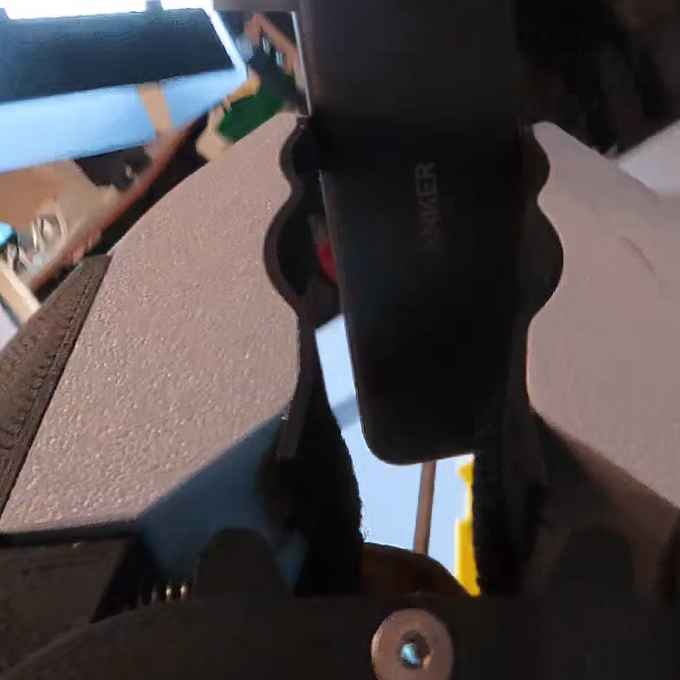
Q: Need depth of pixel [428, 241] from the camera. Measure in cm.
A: It's 13.4 cm away.
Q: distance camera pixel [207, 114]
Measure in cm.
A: The camera is 241.3 cm from pixel [207, 114].
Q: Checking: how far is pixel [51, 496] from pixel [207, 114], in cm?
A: ~252.1 cm
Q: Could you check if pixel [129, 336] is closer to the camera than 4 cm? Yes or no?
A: No.
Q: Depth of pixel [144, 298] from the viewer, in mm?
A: Estimated at 90 mm.
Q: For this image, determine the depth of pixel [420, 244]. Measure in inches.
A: About 5.3 in.
